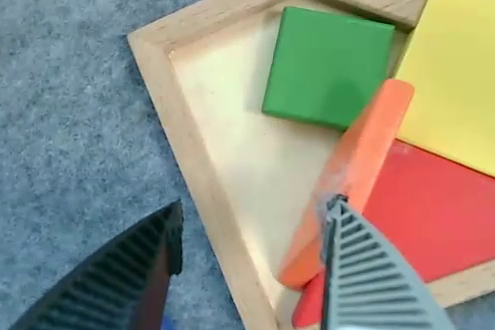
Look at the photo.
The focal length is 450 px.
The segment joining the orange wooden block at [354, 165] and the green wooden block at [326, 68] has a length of 36 mm.
